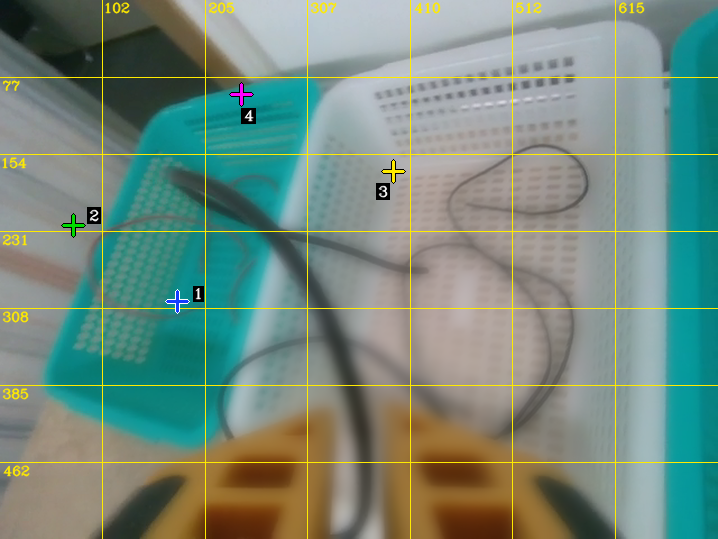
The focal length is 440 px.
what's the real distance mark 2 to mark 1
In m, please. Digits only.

0.284

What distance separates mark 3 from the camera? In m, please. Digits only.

0.460

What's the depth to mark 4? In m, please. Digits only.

0.478

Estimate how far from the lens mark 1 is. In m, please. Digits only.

0.550

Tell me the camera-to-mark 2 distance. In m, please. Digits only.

0.690

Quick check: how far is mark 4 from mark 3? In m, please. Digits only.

0.186

